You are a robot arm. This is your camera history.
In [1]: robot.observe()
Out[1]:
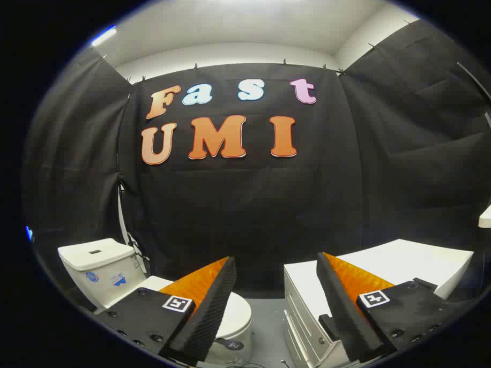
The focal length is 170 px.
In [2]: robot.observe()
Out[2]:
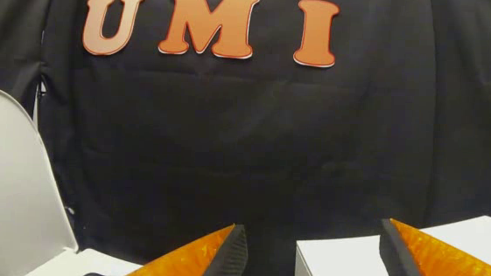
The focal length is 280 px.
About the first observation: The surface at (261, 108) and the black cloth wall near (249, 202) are seventy-six centimetres apart.
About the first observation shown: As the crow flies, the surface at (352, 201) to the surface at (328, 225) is twenty-five centimetres.
